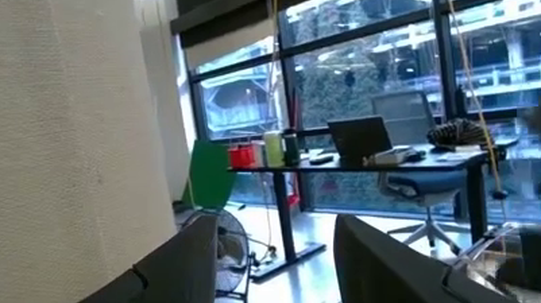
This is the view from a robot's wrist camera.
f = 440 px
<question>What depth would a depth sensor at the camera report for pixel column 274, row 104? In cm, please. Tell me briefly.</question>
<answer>Estimated at 390 cm.</answer>
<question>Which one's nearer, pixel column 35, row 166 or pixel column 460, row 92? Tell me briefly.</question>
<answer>Should be pixel column 35, row 166.</answer>
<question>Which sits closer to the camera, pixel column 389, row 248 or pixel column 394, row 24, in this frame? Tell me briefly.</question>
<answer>Pixel column 389, row 248 sits closer.</answer>
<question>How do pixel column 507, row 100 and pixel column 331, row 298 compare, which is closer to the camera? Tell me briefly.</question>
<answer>It looks like pixel column 331, row 298 is nearer.</answer>
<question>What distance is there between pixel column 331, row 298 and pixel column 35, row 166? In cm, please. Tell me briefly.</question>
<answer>Roughly 281 cm.</answer>
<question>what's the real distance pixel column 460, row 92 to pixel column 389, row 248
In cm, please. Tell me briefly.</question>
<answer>Looks like 344 cm.</answer>
